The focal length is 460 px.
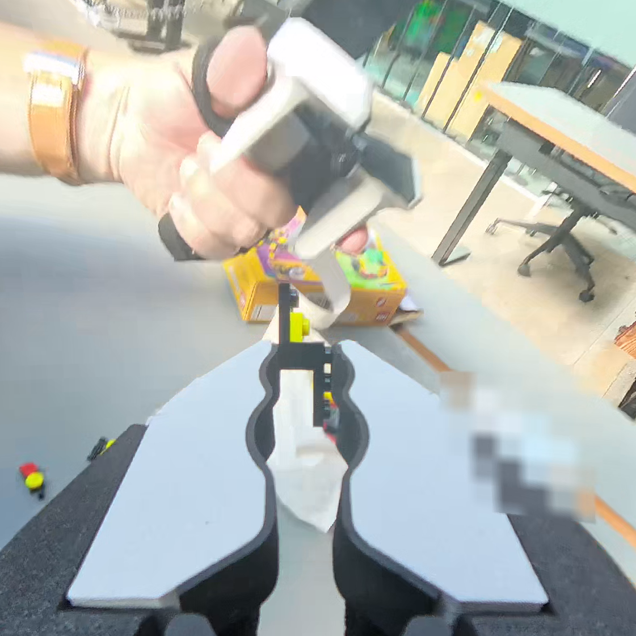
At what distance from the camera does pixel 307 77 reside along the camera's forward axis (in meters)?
0.162

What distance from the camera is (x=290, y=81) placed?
0.168 metres

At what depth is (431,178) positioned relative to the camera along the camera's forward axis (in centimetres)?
319.1

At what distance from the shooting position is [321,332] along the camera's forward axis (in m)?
0.436

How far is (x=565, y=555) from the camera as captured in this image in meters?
0.066

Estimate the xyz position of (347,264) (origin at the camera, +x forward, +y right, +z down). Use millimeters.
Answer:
(456, 28, -48)

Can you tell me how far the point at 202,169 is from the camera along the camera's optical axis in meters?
0.233

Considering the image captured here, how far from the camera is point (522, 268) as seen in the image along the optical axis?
8.180ft

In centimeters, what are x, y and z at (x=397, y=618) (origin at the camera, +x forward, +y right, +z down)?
(6.4, 1.2, 4.6)

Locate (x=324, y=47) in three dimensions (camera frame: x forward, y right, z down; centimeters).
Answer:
(16.7, 0.2, -8.8)

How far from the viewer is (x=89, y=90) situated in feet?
0.830

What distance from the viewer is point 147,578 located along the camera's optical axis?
0.060 m
